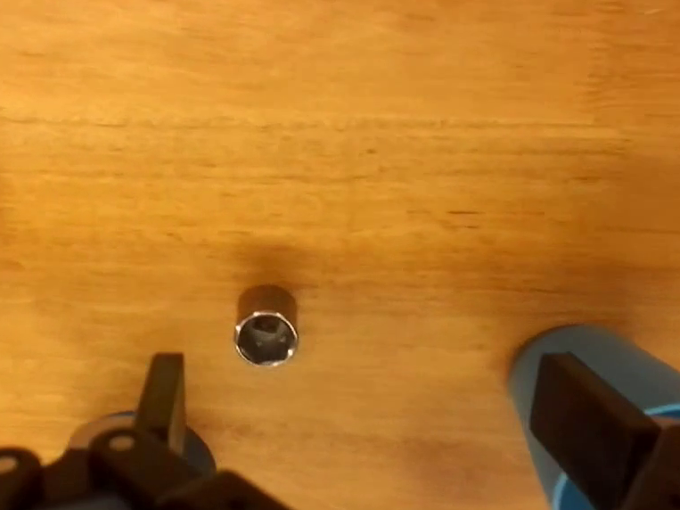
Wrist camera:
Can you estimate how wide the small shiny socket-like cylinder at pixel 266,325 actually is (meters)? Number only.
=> 0.025
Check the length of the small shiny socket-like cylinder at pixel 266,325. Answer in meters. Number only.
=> 0.036
